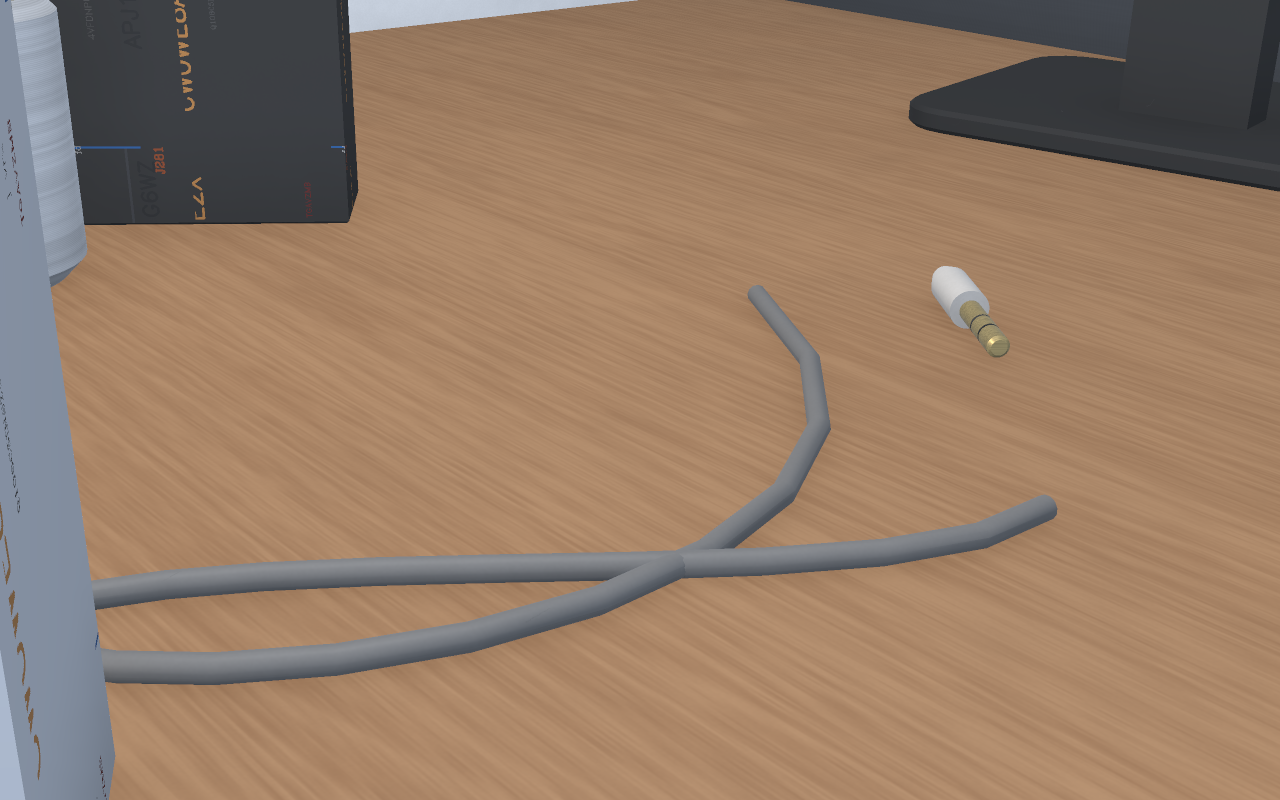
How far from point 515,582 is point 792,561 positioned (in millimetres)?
54

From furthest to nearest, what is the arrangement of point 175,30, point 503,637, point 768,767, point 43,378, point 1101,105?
point 1101,105 → point 175,30 → point 503,637 → point 768,767 → point 43,378

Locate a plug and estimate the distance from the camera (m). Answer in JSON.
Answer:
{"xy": [968, 308], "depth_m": 0.430}

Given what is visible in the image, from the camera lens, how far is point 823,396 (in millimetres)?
377

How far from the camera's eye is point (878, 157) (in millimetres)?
622

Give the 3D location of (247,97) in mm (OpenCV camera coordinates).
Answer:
(-128, -99, 504)

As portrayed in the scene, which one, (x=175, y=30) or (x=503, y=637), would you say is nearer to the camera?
(x=503, y=637)

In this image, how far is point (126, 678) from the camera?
26.3 centimetres

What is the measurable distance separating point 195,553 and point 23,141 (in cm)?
12.6

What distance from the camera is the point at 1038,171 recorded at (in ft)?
1.988

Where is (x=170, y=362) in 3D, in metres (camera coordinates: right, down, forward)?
(-0.123, -0.010, 0.404)

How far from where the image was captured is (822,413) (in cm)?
36.6

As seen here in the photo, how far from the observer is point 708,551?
0.302m

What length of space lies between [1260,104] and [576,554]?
463 mm

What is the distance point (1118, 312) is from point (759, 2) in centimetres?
59.7

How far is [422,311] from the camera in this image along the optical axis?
444 millimetres

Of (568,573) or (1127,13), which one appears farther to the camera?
(1127,13)

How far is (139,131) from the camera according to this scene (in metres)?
0.505
